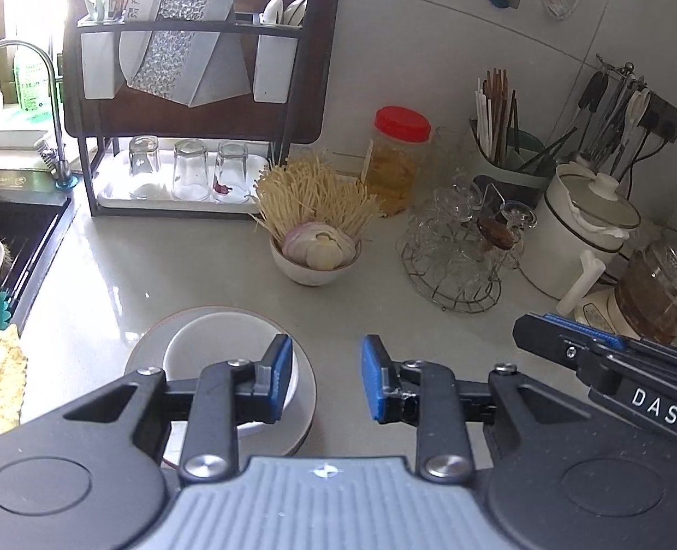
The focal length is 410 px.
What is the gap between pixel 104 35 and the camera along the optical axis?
36.1 centimetres

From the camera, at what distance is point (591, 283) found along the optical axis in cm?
54.0

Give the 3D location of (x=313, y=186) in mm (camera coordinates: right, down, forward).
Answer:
(-31, -111, 509)

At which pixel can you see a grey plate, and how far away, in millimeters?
(308, 388), 384 millimeters

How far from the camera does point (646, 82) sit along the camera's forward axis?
63.2 cm

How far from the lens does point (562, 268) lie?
605 millimetres

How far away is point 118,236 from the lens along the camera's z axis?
0.527m

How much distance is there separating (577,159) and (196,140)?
678 mm

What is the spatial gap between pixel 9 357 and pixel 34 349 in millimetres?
35

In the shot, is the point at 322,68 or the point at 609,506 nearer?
the point at 609,506

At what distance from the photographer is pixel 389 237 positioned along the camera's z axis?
0.663 m

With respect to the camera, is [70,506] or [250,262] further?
[250,262]

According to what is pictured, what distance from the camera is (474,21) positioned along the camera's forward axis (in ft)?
1.809

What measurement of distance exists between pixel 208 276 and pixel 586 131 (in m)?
0.734

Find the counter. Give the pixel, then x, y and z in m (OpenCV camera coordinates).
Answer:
[121,266], at (-0.288, -0.008, 0.493)

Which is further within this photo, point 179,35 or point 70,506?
point 179,35

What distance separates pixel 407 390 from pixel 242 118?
20.38 inches

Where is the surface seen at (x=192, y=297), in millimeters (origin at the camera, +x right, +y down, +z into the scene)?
(-181, 30, 491)

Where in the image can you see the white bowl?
(214, 343)

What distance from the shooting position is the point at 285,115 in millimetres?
496
